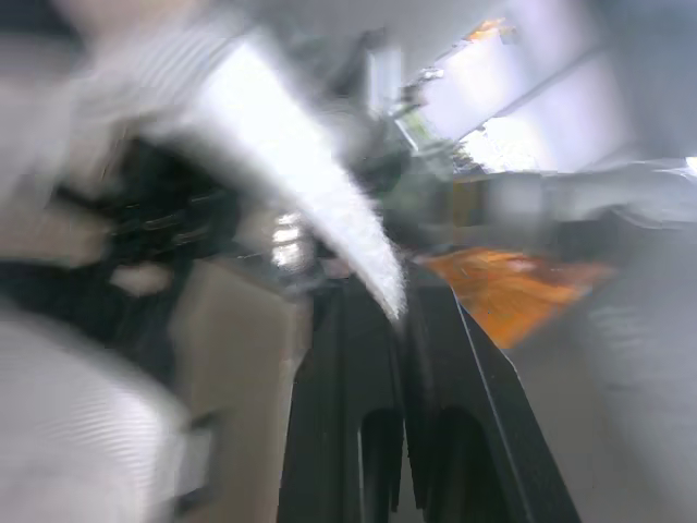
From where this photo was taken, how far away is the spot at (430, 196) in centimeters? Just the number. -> 31.6
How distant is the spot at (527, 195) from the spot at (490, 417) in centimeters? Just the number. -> 28.3
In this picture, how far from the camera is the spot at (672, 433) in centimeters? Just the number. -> 20.2
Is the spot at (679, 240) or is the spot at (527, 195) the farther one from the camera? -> spot at (527, 195)
